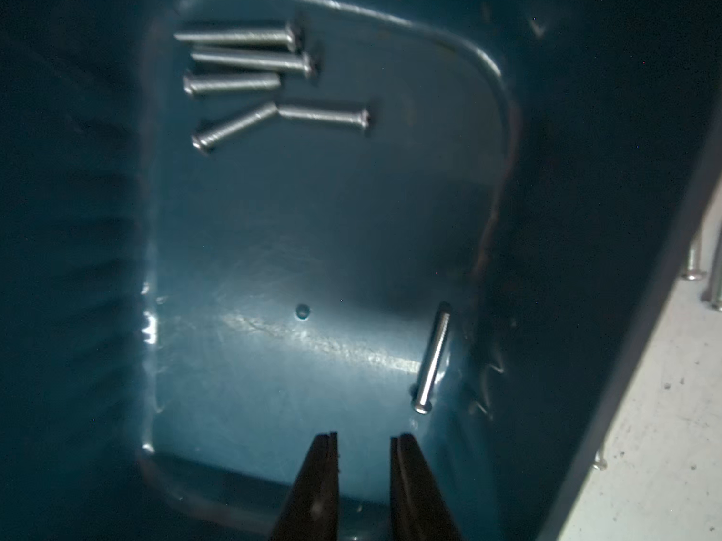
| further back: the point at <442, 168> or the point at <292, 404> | The point at <292, 404> |
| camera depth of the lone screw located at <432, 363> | 139 mm |
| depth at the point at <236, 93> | 120 mm |
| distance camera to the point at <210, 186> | 129 mm |
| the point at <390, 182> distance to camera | 123 mm |
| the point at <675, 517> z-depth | 152 mm |
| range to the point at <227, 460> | 161 mm |
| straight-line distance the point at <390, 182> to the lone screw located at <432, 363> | 74 mm |
